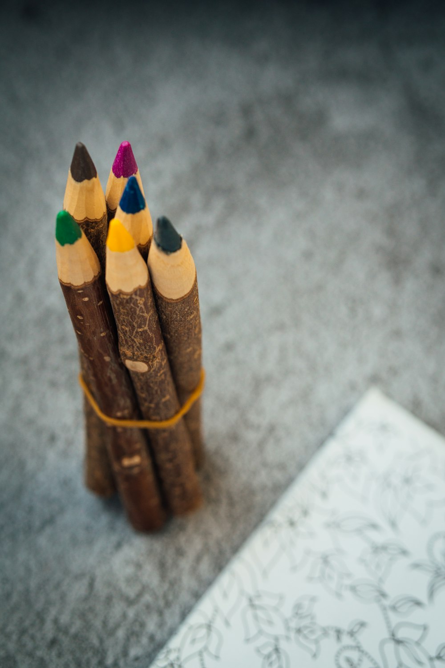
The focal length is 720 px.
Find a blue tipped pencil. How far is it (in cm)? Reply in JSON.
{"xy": [135, 215], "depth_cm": 19.3}
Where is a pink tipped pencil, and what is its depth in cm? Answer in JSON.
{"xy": [121, 177], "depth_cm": 20.3}
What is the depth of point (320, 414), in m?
0.322
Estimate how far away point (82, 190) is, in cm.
19.6
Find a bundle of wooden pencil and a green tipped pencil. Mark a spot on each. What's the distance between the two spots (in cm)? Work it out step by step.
Bundle of wooden pencil: pixel (133, 342), depth: about 20.4 cm
Green tipped pencil: pixel (106, 371), depth: about 21.7 cm
Difference across the image: about 1.3 cm
Depth difference = 21.7 - 20.4 = 1.3 cm
Total distance = sqrt(difference across the image^2 + depth difference^2) = sqrt(1.3^2 + 1.3^2) = 1.8 cm
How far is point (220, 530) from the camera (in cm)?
29.2
